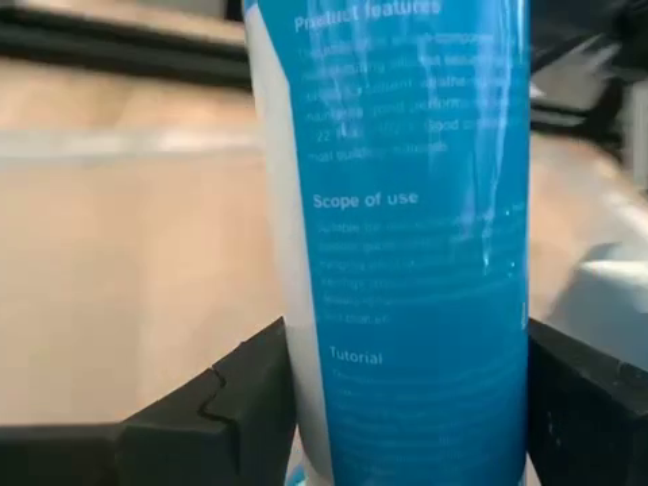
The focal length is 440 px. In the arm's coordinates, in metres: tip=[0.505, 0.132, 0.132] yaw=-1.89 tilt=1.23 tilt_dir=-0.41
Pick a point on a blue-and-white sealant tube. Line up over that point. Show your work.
Blue-and-white sealant tube: at (393, 76)
Going straight down, the gripper lands at: (396, 323)
Gap right in the image ≈ -0.020 m
Gap up in the image ≈ -0.007 m, ignoring height (the point only appears above the landing spot because of the viewpoint)
Image right, in the arm's axes = (cos(yaw), sin(yaw)) = (cos(-1.89), sin(-1.89)) = (-0.314, -0.949)
Image up, in the arm's axes = (-sin(yaw), cos(yaw)) = (0.949, -0.314)
Move = gap right × image right + gap up × image up = -0.020 × (-0.314, -0.949) + (-0.007) × (0.949, -0.314) = (0.000, 0.021) m
Goal = tip + move = (0.505, 0.132) + (0.000, 0.021) = (0.505, 0.153) m
Length of the move = √(0.000² + 0.021²) = 0.021 m
Lined up before the move (within 0.02 m)? 0.021 ≥ 0.02, so no
